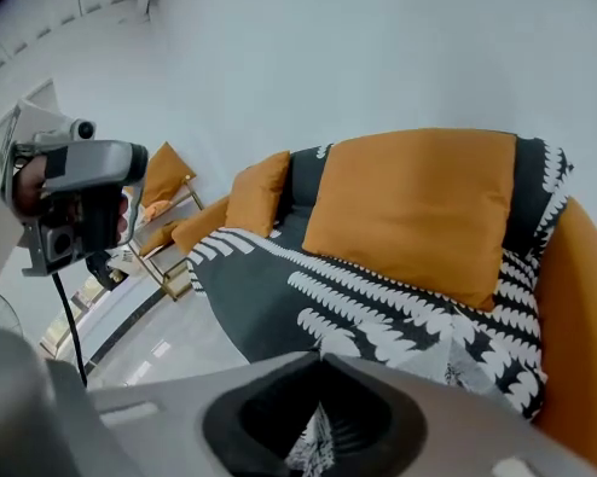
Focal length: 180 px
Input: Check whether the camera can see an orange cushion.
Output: Yes
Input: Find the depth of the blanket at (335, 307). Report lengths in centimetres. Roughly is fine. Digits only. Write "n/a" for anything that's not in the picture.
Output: 36
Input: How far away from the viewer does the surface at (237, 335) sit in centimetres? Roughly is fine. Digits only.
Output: 44
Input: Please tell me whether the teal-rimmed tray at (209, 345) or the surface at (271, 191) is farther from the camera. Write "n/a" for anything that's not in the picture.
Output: n/a
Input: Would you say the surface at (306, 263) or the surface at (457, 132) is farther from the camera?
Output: surface at (306, 263)
